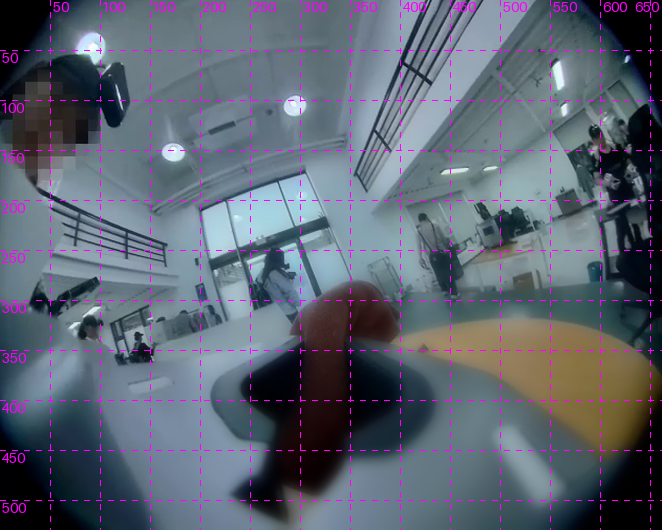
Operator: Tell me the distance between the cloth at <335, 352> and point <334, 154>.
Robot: 513 cm
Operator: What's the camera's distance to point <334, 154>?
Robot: 402 cm
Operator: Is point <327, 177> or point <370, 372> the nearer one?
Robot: point <370, 372>
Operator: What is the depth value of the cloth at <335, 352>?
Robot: 9 cm
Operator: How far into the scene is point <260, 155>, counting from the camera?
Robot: 359 cm
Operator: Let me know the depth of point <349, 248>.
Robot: 380 cm
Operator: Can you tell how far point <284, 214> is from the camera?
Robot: 393 cm
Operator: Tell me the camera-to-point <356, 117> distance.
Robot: 287 cm
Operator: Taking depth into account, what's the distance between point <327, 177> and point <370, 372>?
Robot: 459 cm
